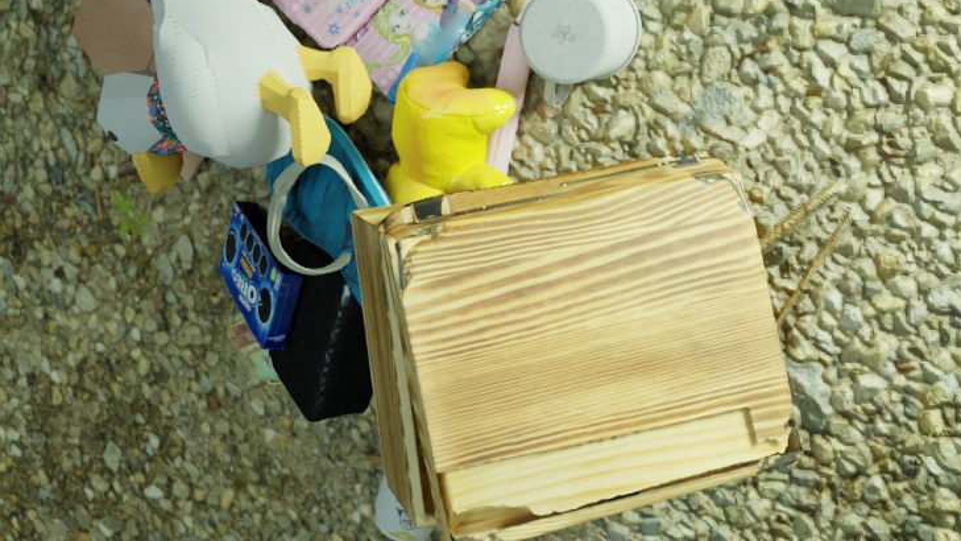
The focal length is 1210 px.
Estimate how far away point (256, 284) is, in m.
1.151
